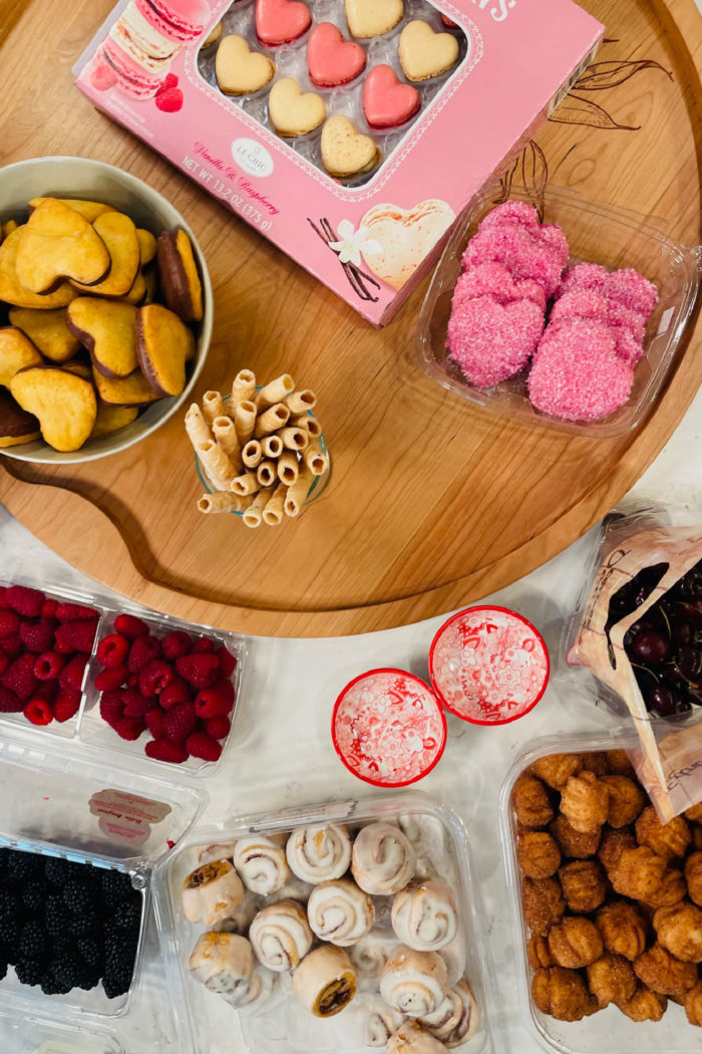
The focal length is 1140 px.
Q: Which sits in front relative to the camera, the red-rimmed plastic container at pixel x=388, y=728 or the pink heart cookie at pixel x=492, y=338?
A: the pink heart cookie
Q: I'm curious how wide the mini cinnamon roll at pixel x=425, y=914 is. Use millimetres.
A: about 46 millimeters
Q: How wide is the pink heart cookie at pixel x=492, y=338, for grasping purposes (millimetres)?
A: about 56 millimeters
